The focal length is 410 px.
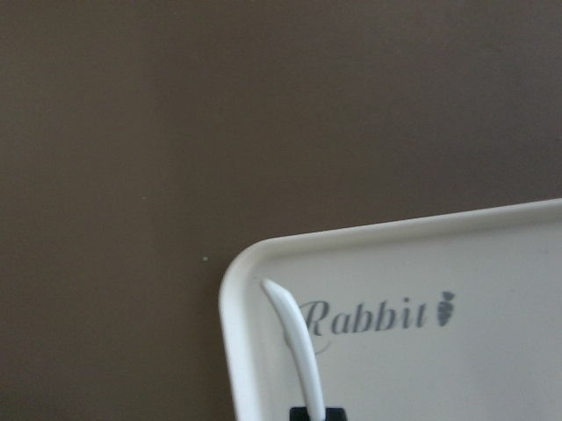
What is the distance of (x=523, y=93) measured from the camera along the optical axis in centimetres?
19.6

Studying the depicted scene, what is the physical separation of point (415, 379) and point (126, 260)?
173 millimetres

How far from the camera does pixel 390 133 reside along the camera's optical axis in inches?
8.26

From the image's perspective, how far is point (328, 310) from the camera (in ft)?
0.692

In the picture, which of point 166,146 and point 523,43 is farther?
point 166,146

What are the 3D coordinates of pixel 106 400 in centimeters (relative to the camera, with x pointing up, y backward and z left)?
(-11.5, -24.2, 10.5)

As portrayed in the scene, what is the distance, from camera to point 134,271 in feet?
0.792

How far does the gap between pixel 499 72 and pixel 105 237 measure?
235 millimetres

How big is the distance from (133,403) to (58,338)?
63mm

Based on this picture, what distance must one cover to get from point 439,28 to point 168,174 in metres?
0.167

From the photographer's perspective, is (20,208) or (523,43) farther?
(20,208)

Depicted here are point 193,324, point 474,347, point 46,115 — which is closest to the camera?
point 474,347

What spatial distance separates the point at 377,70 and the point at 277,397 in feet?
0.593

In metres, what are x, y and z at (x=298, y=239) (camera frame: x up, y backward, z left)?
(-0.016, -0.208, -0.008)

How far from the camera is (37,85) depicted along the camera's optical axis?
26.4cm

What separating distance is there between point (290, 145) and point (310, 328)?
3.88 inches

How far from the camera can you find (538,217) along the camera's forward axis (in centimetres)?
18.8

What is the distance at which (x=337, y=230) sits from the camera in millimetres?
205

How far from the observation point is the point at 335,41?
219mm

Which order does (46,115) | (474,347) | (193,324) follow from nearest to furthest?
(474,347) < (193,324) < (46,115)

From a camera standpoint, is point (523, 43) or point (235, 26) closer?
point (523, 43)

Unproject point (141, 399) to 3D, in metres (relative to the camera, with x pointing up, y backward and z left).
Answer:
(-0.111, -0.237, 0.082)

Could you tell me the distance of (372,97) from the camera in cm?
21.3
